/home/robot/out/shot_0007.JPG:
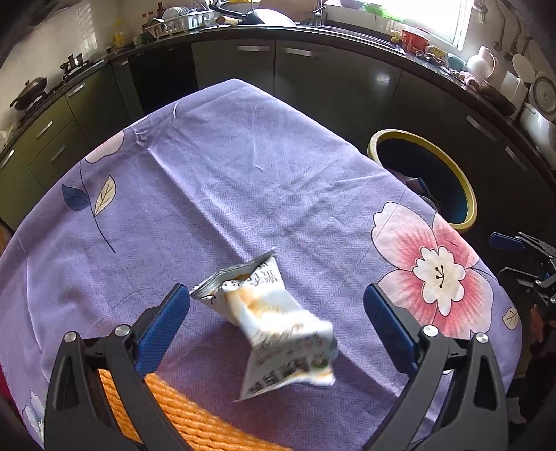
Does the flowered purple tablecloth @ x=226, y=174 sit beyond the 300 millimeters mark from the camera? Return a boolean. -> False
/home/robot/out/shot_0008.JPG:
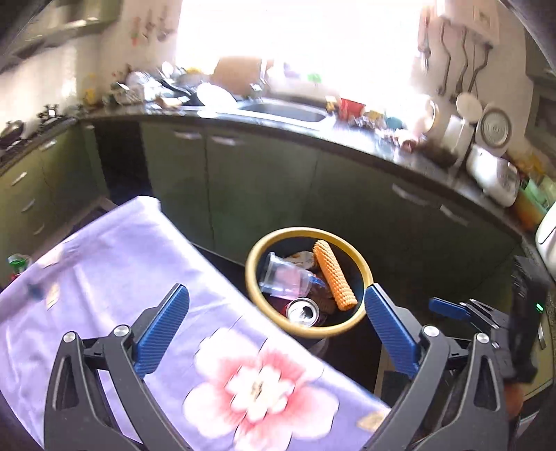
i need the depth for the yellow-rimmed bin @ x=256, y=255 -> Around 371 millimeters
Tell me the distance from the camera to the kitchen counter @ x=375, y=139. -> Around 673 millimeters
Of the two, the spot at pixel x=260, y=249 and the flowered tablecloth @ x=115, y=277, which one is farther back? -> The spot at pixel x=260, y=249
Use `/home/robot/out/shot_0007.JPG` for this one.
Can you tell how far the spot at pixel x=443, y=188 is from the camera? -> Around 341 millimeters
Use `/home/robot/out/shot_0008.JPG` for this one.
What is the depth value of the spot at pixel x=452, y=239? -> Around 552 millimeters
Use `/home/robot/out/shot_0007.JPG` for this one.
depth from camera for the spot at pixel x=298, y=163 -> Around 201 millimeters
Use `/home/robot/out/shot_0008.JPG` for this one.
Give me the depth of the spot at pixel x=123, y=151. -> Around 901 millimeters
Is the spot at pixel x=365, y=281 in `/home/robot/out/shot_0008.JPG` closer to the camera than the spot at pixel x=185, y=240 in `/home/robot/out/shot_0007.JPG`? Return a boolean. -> False
